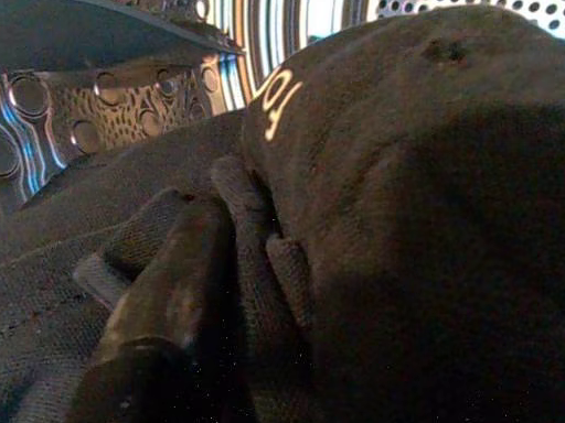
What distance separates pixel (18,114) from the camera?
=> Roughly 23.9 cm
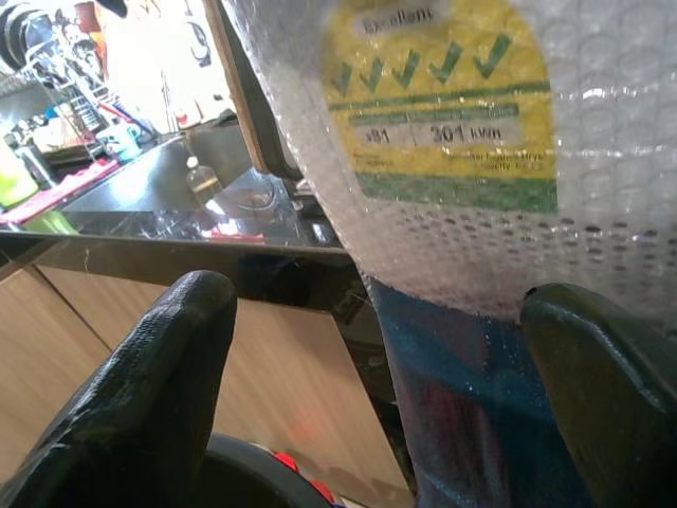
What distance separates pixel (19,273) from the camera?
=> Roughly 102.5 cm
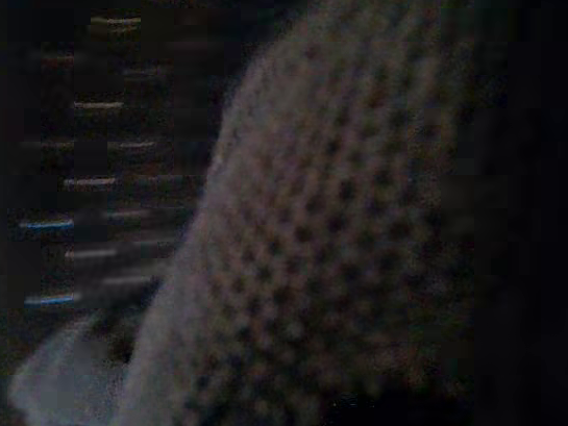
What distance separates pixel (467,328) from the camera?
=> Roughly 6.2 cm
